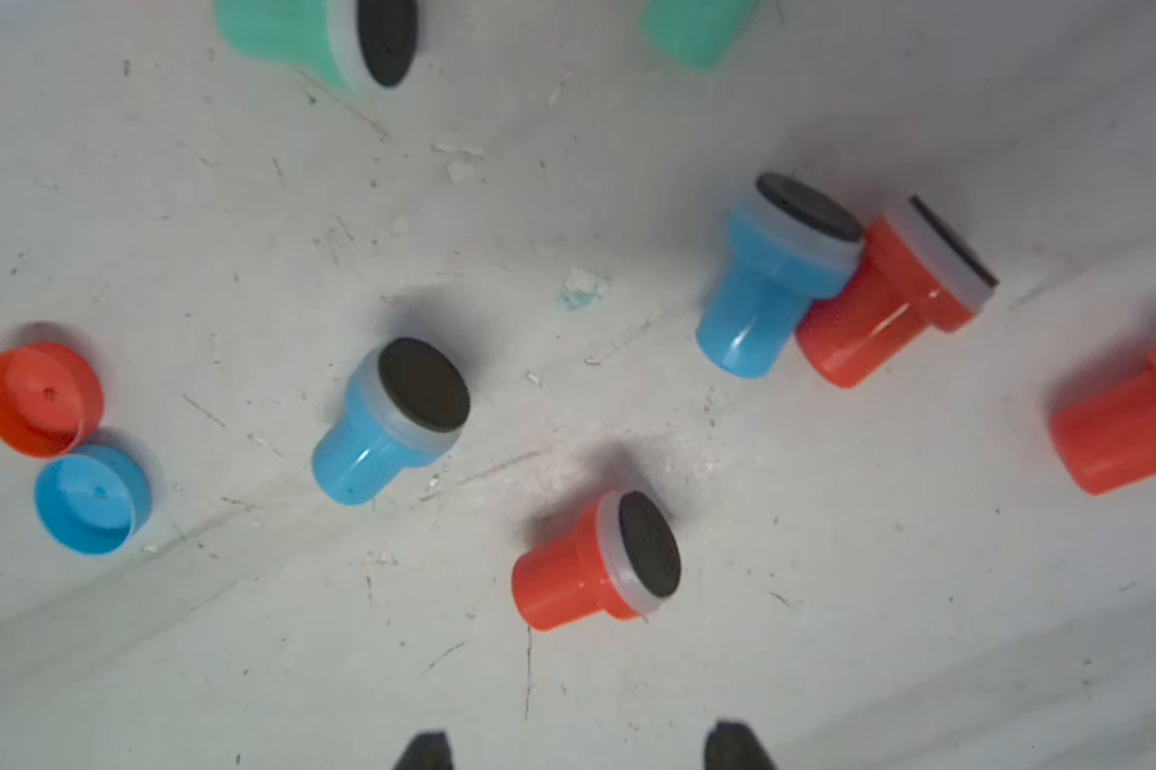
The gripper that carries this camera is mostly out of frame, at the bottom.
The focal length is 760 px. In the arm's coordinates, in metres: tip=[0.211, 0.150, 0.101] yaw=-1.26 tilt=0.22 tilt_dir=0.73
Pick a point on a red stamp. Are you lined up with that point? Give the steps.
Red stamp: at (592, 563)
Spot straight below the gripper: (614, 478)
Error right in the picture ≈ -0.003 m
Error up in the picture ≈ -0.014 m
Picture right, in the arm's axes = (cos(yaw), sin(yaw)) = (cos(-1.26), sin(-1.26)) = (0.306, -0.952)
Picture up, in the arm's axes = (-sin(yaw), cos(yaw)) = (0.952, 0.306)
Move = error right × picture right + error up × picture up = -0.003 × (0.306, -0.952) + (-0.014) × (0.952, 0.306) = (-0.014, -0.001) m
Target = tip + move = (0.211, 0.150) + (-0.014, -0.001) = (0.197, 0.149) m
Length of the move = √((-0.014)² + (-0.001)²) = 0.014 m
Lined up (within 0.02 m)? 0.014 < 0.02, so yes
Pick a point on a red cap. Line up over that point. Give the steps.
Red cap: at (40, 400)
Spot straight below the gripper: (614, 478)
Error right in the picture ≈ -0.145 m
Error up in the picture ≈ 0.010 m
Picture right, in the arm's axes = (cos(yaw), sin(yaw)) = (cos(-1.26), sin(-1.26)) = (0.306, -0.952)
Picture up, in the arm's axes = (-sin(yaw), cos(yaw)) = (0.952, 0.306)
Move = error right × picture right + error up × picture up = -0.145 × (0.306, -0.952) + 0.010 × (0.952, 0.306) = (-0.035, 0.141) m
Target = tip + move = (0.211, 0.150) + (-0.035, 0.141) = (0.176, 0.291) m
Length of the move = √((-0.035)² + 0.141²) = 0.145 m
Lined up before the move (within 0.02 m)? 0.145 ≥ 0.02, so no
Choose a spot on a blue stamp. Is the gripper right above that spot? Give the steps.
Blue stamp: at (387, 423)
Spot straight below the gripper: (614, 478)
Error right in the picture ≈ -0.046 m
Error up in the picture ≈ 0.017 m
Picture right, in the arm's axes = (cos(yaw), sin(yaw)) = (cos(-1.26), sin(-1.26)) = (0.306, -0.952)
Picture up, in the arm's axes = (-sin(yaw), cos(yaw)) = (0.952, 0.306)
Move = error right × picture right + error up × picture up = -0.046 × (0.306, -0.952) + 0.017 × (0.952, 0.306) = (0.002, 0.049) m
Target = tip + move = (0.211, 0.150) + (0.002, 0.049) = (0.213, 0.199) m
Length of the move = √(0.002² + 0.049²) = 0.049 m
Lined up (within 0.02 m)? 0.049 ≥ 0.02, so no
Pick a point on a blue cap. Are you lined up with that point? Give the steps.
Blue cap: at (92, 497)
Spot straight below the gripper: (614, 478)
Error right in the picture ≈ -0.135 m
Error up in the picture ≈ -0.014 m
Picture right, in the arm's axes = (cos(yaw), sin(yaw)) = (cos(-1.26), sin(-1.26)) = (0.306, -0.952)
Picture up, in the arm's axes = (-sin(yaw), cos(yaw)) = (0.952, 0.306)
Move = error right × picture right + error up × picture up = -0.135 × (0.306, -0.952) + (-0.014) × (0.952, 0.306) = (-0.055, 0.124) m
Target = tip + move = (0.211, 0.150) + (-0.055, 0.124) = (0.156, 0.274) m
Length of the move = √((-0.055)² + 0.124²) = 0.136 m
Lined up (within 0.02 m)? 0.136 ≥ 0.02, so no
